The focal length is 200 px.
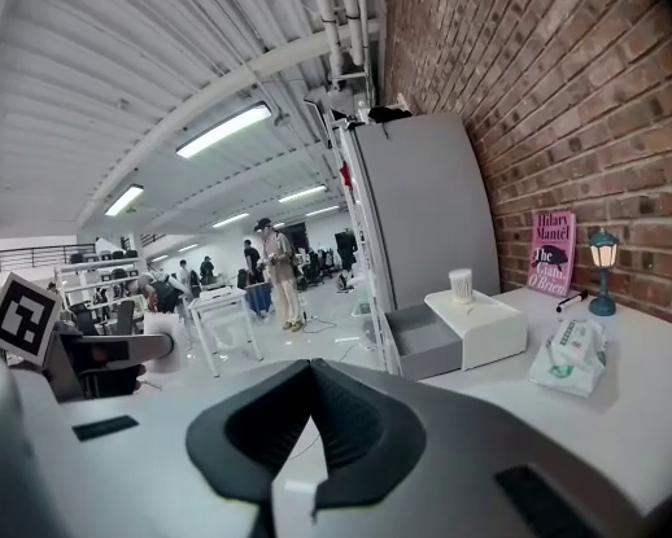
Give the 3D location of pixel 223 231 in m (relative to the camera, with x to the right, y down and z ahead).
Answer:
(-2.335, -0.792, 3.646)

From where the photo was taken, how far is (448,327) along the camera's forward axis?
1.378ft

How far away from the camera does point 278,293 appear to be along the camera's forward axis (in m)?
2.675

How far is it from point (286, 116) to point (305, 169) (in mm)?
2034

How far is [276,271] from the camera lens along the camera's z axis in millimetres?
2595

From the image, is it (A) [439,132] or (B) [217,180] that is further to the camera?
(B) [217,180]

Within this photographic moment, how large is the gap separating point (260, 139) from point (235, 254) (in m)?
2.300

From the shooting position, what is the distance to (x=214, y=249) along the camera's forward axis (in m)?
3.644

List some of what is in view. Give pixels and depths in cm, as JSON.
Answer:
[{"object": "box", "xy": [422, 341], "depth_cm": 46.8}]

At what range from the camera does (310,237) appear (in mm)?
4169

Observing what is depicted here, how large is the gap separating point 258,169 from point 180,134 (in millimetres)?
1602

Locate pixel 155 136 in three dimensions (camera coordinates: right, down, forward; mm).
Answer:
(-1953, -1485, 1358)

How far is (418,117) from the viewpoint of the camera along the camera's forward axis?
695 mm

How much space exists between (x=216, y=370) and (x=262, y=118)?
2623 millimetres

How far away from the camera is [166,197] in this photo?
2849 millimetres

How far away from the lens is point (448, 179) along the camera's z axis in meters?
0.722

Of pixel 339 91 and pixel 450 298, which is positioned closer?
pixel 450 298

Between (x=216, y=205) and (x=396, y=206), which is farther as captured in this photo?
(x=216, y=205)
